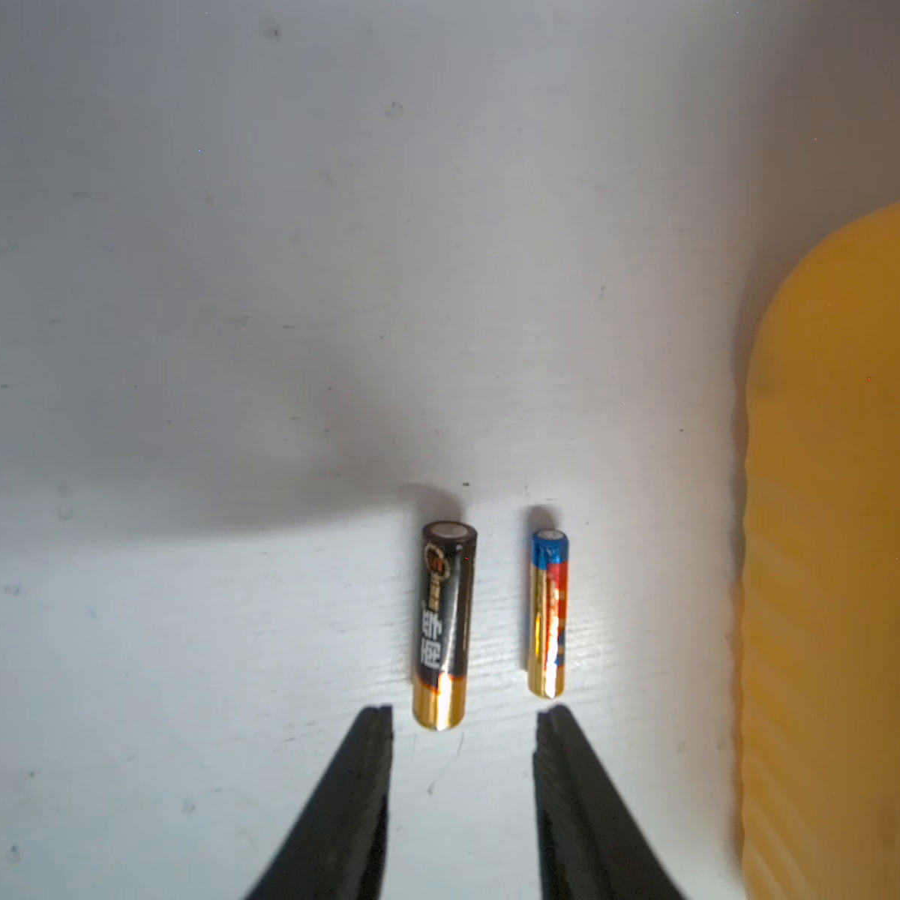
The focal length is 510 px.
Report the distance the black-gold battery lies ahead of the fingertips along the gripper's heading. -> 28 millimeters
